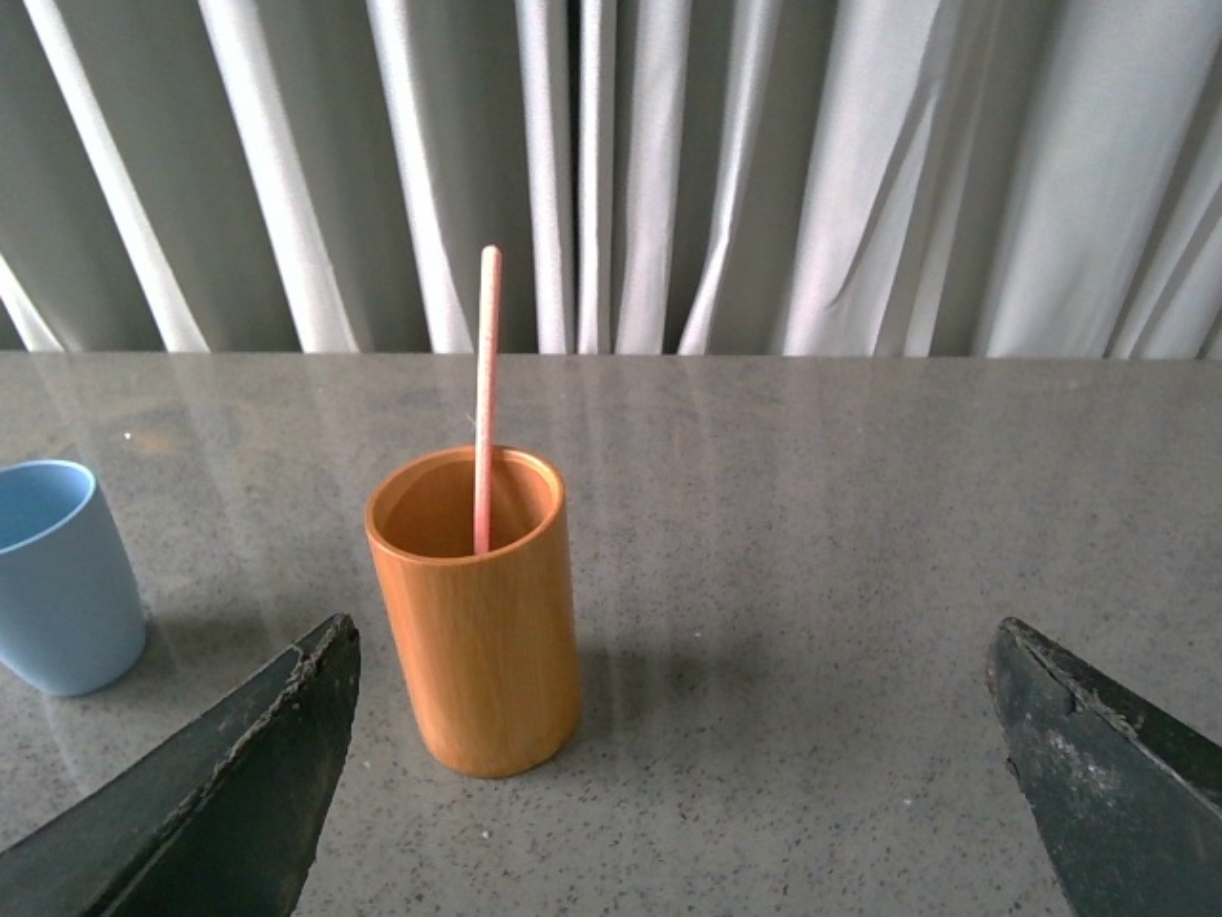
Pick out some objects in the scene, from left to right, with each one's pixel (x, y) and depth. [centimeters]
light blue cup: [71, 616]; 36.1 cm
orange cup: [485, 642]; 29.7 cm
white curtain: [1026, 178]; 61.5 cm

